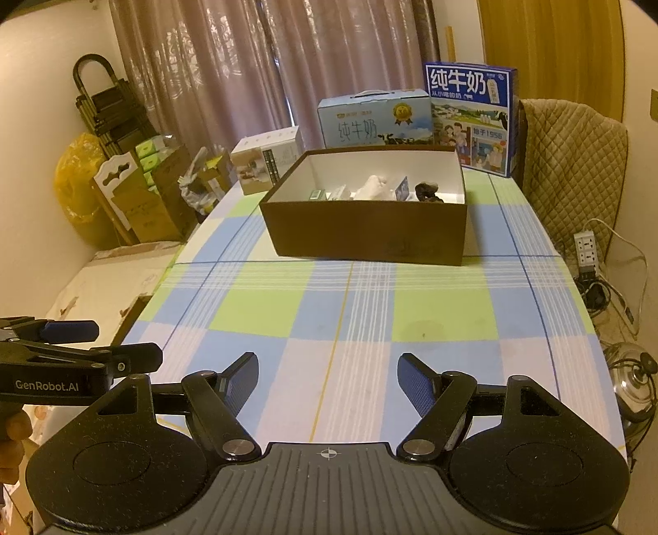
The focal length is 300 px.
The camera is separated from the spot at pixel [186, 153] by 1375 millimetres.
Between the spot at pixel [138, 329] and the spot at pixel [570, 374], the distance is 714 millimetres.
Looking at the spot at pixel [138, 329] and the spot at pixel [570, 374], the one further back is the spot at pixel [138, 329].
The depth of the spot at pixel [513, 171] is 672 millimetres.
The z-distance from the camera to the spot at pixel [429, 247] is 471 millimetres.
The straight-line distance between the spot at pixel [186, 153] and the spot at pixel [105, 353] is 1564 millimetres.
